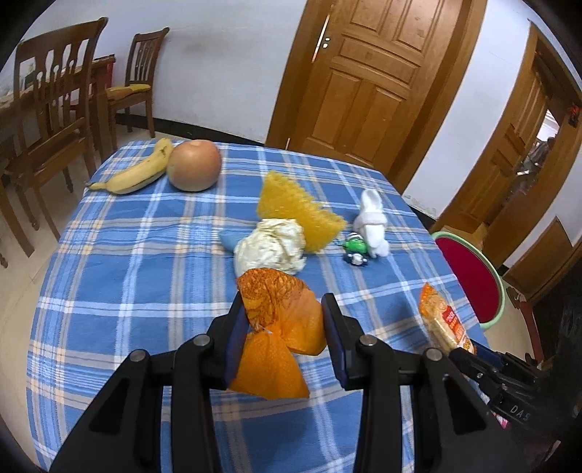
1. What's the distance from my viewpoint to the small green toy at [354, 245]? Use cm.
26 centimetres.
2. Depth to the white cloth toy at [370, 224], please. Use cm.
27 centimetres.
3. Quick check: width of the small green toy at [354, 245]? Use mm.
28 millimetres.
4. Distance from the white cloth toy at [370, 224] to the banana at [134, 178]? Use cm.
30 centimetres.
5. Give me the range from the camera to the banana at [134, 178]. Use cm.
22 centimetres.
